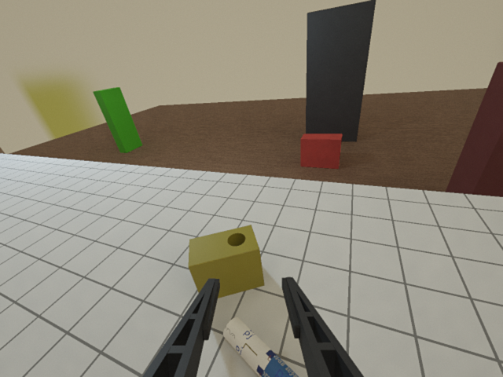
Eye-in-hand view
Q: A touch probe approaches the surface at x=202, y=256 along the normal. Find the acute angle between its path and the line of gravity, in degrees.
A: 0°
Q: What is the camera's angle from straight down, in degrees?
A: 59°
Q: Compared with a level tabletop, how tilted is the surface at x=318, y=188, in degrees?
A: 0°
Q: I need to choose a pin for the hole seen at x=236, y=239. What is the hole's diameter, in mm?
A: 18 mm
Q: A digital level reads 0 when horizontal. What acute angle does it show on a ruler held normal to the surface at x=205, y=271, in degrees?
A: 0°
